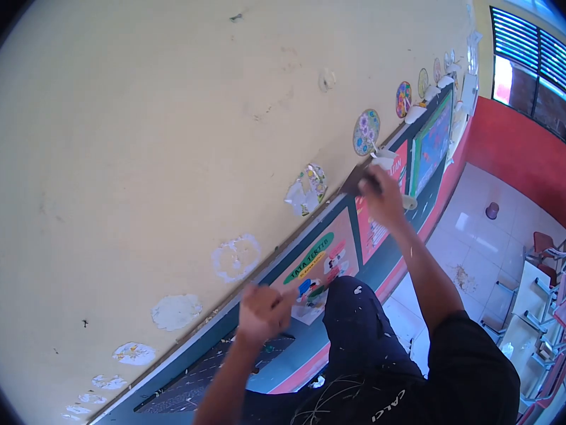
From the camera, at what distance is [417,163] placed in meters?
0.715

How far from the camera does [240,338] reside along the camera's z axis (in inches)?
13.42

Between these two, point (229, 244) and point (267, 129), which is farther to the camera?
point (229, 244)

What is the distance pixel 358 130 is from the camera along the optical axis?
43.7 centimetres

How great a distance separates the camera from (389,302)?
2107 millimetres

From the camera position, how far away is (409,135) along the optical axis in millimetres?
596

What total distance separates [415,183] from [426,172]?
0.120 m

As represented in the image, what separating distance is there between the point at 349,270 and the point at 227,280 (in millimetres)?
506

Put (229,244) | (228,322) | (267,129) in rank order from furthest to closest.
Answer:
(228,322)
(229,244)
(267,129)

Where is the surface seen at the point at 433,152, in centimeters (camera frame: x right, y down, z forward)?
(70.0, -28.6, 80.8)

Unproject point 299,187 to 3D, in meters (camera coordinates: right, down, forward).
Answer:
(0.030, -0.047, 0.402)

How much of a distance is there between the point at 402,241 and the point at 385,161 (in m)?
0.223

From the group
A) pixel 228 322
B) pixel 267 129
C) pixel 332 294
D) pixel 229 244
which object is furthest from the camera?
pixel 332 294

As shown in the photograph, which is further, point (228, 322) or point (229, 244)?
point (228, 322)

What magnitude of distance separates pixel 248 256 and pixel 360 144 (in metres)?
0.348

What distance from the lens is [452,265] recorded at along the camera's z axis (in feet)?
6.558

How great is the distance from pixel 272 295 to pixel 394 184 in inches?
11.28

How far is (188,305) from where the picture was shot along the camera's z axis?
1.214 feet

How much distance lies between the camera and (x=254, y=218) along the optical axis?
0.370m

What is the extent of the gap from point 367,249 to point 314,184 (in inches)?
19.26

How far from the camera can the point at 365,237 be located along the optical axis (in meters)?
0.719

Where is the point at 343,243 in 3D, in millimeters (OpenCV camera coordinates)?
(176, 90, 609)
